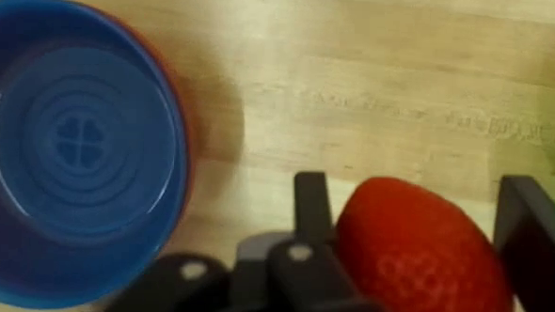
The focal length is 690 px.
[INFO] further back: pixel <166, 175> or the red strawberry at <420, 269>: Pixel <166, 175>.
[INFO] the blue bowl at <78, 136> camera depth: 30.4 cm.
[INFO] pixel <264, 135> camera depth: 31.0 cm.
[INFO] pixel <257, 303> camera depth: 11.8 cm.
